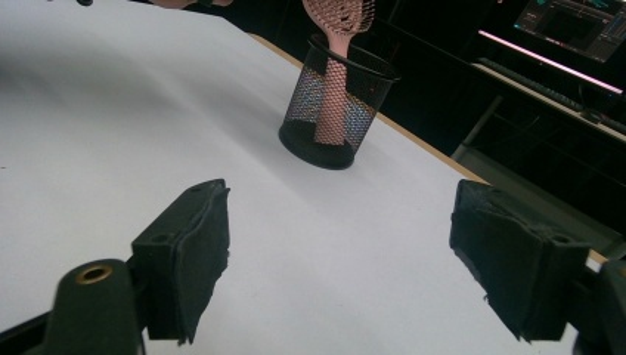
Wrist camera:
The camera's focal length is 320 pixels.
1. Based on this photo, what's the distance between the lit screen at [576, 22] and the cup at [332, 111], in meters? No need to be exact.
1.50m
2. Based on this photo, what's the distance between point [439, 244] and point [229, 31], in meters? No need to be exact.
0.50m
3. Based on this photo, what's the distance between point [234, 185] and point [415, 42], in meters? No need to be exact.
1.09m
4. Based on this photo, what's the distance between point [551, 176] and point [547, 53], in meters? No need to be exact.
0.56m
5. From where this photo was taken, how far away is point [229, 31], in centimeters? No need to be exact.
57cm
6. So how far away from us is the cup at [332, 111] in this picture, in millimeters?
278mm
